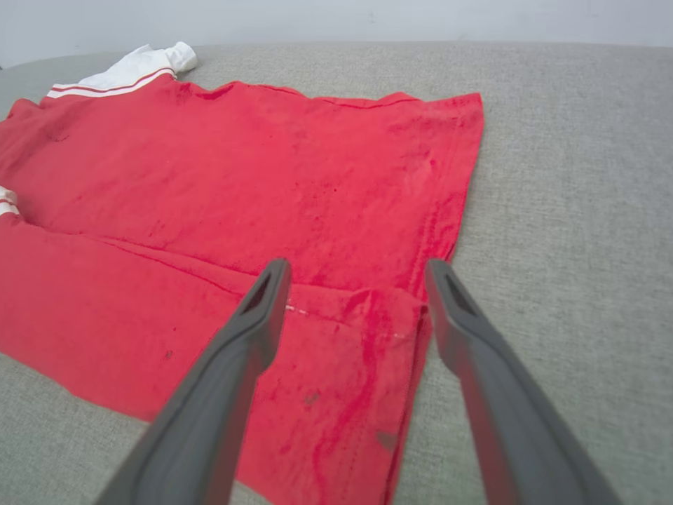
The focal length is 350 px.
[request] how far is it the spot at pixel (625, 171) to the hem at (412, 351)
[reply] approx 16.0 cm
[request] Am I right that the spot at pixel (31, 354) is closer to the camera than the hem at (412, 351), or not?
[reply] No
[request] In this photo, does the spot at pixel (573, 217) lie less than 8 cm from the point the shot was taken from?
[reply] No
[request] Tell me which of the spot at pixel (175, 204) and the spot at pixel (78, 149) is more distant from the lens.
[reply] The spot at pixel (78, 149) is the farther one.
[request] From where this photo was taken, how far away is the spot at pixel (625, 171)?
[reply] Close to 18.1 cm.
